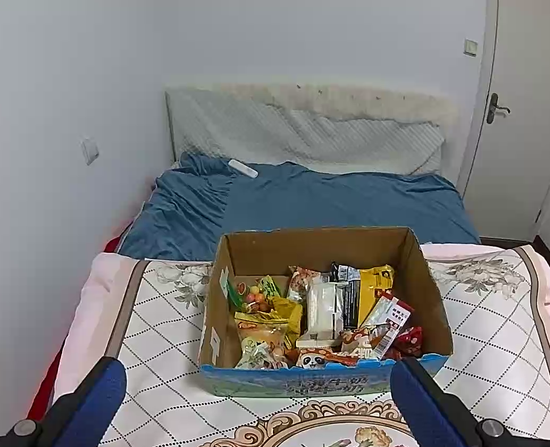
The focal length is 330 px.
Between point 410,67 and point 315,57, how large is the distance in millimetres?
476

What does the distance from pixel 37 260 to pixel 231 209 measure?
2.671ft

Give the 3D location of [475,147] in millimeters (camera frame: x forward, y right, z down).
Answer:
(1584, 1155, -466)

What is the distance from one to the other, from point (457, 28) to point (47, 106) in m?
1.753

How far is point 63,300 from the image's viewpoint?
0.827 meters

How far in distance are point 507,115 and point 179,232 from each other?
6.006 feet

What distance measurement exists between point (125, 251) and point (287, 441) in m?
0.922

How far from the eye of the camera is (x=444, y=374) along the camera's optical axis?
1.353 feet

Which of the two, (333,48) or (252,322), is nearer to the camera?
(252,322)

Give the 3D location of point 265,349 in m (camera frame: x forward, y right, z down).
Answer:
(0.429, -0.012, 0.174)

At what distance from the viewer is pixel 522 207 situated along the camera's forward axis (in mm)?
1745

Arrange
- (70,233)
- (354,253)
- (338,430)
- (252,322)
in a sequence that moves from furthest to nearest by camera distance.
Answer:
(70,233) → (354,253) → (252,322) → (338,430)

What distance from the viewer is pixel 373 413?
39.3cm

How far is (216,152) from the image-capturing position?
5.458 feet

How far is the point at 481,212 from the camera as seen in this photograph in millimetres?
1816

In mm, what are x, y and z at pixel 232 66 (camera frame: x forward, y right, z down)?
(1482, -201, -791)

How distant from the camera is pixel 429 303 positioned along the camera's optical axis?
0.443 meters

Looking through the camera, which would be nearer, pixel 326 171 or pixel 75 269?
pixel 75 269

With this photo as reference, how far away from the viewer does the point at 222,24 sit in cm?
136.0

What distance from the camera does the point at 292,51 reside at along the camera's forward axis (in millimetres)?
1426

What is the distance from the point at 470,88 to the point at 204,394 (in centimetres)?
179.9

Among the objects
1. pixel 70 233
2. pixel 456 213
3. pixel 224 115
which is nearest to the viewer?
pixel 70 233

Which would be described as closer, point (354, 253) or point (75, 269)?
point (354, 253)
